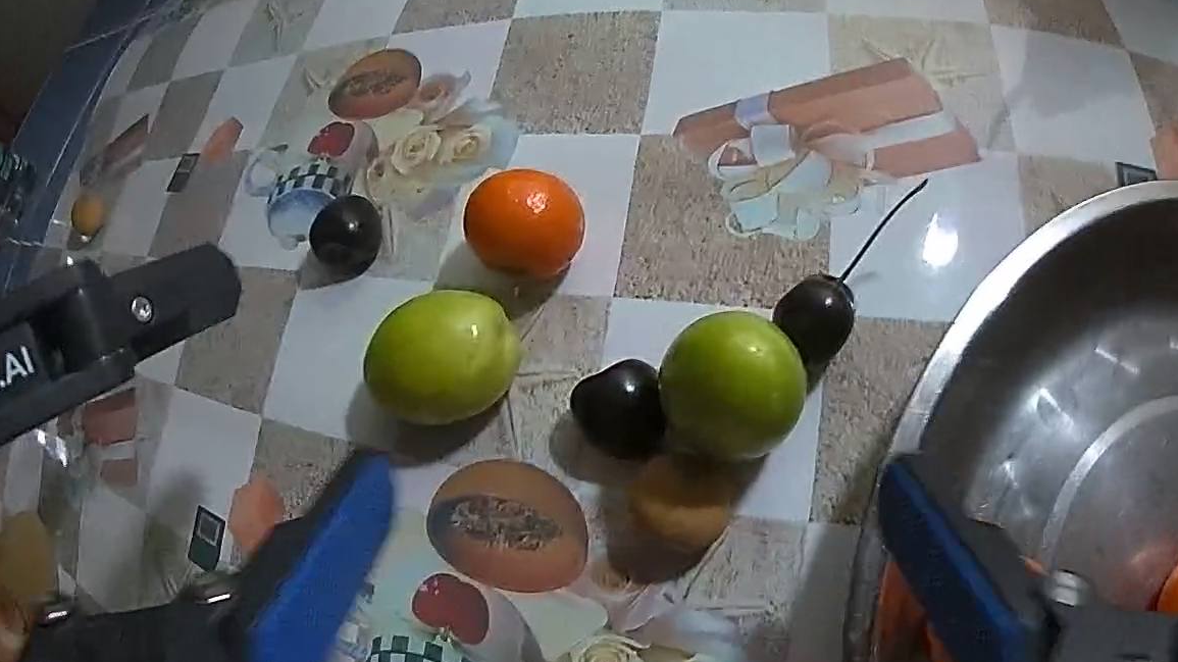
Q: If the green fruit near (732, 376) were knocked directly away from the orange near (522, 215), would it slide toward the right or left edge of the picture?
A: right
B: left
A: A
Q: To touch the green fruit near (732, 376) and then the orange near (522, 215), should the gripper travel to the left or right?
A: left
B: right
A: A
